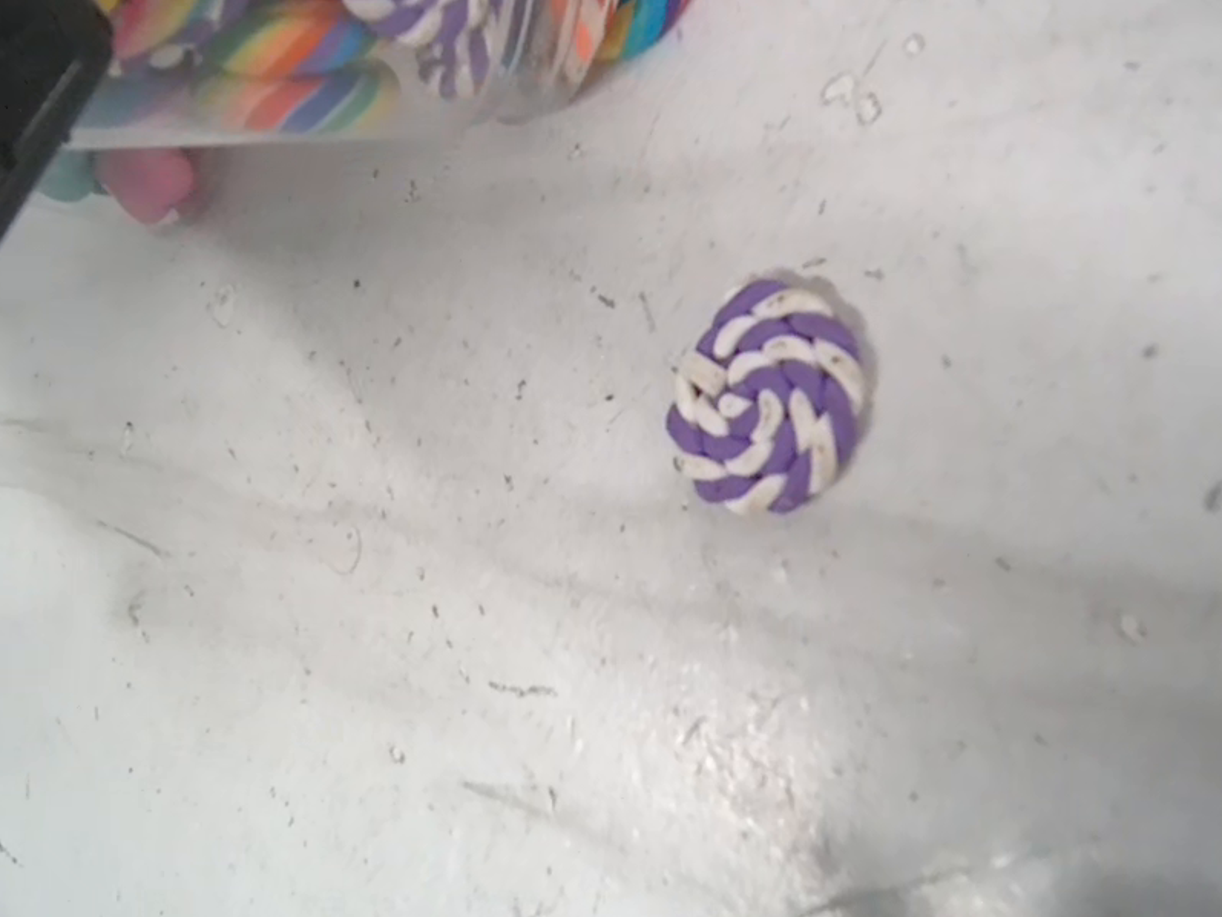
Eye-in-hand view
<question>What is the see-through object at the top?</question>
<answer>It looks like a clear plastic container holding colourful striped pieces.</answer>
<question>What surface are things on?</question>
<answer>A scuffed, shiny whitish-grey surface.</answer>
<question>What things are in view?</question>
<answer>A swirled disc, a clear container of colourful twisted pieces, small pink and teal objects, and a black gripper part.</answer>
